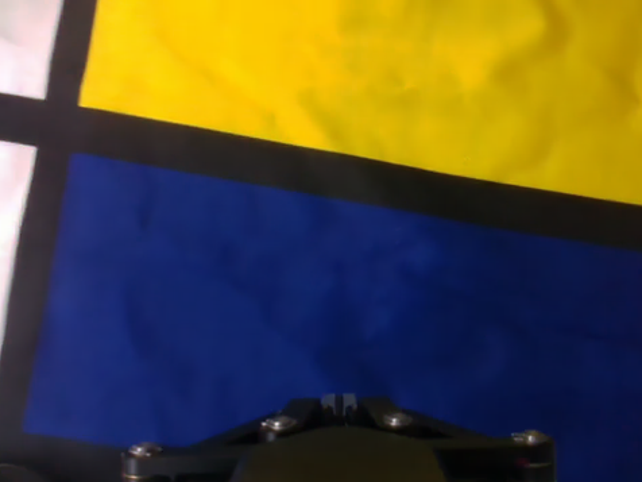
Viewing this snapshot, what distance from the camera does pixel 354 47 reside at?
1.155 ft

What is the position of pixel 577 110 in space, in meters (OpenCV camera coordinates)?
(0.150, -0.076, 0.349)

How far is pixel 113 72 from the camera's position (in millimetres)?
355

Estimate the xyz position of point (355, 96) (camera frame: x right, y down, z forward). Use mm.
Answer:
(20, -84, 352)

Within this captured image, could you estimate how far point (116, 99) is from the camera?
35.5 cm

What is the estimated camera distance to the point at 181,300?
352 mm

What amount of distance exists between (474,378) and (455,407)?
0.02 metres

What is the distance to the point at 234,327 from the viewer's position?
1.153 feet

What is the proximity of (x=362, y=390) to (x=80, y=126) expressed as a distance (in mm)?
221

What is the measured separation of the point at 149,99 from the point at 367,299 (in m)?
0.17

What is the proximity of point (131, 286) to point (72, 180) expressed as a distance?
6.9 cm

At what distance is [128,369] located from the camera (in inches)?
13.85

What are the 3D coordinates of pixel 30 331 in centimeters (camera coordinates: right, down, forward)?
(-16.3, 5.1, 35.3)

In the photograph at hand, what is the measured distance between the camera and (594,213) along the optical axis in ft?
1.14

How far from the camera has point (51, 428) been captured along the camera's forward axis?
35.2 centimetres

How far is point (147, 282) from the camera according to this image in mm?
353

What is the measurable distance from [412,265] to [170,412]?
16.0 centimetres

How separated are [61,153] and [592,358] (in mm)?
327
